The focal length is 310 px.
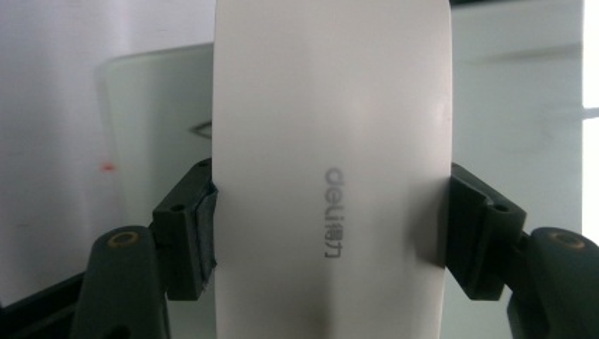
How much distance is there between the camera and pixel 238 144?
0.077 meters

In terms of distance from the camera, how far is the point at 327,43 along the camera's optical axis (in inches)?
2.96

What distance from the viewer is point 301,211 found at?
0.258 ft

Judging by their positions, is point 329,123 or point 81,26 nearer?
point 329,123

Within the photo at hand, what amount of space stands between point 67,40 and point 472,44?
13.4 cm

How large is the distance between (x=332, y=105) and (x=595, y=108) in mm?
99

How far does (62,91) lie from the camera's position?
9.5 centimetres

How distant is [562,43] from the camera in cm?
10.4

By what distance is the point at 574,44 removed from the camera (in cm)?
10.4

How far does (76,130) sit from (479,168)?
0.449 feet

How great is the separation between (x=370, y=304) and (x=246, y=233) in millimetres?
38

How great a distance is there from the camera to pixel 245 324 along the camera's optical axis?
0.084 m

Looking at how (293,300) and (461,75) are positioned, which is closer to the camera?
(293,300)

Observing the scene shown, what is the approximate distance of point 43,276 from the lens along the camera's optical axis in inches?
3.36

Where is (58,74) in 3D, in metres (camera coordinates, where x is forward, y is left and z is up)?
(0.094, 0.074, 0.029)

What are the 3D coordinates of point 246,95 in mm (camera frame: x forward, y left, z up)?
(76, 13, 18)
